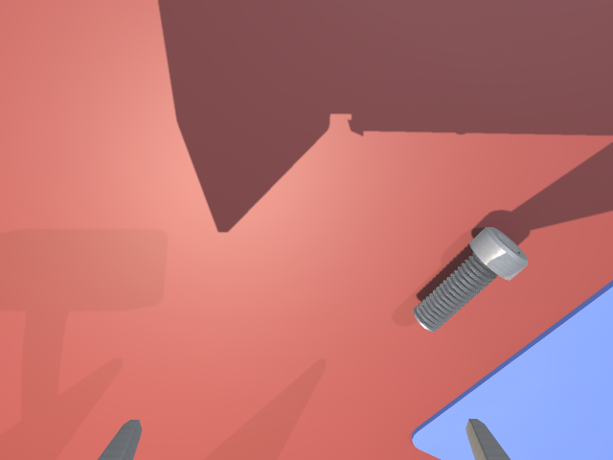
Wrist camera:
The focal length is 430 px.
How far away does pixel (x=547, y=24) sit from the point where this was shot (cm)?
12.1 centimetres
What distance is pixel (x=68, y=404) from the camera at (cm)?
21.3 centimetres
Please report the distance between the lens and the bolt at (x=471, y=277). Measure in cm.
15.1 centimetres
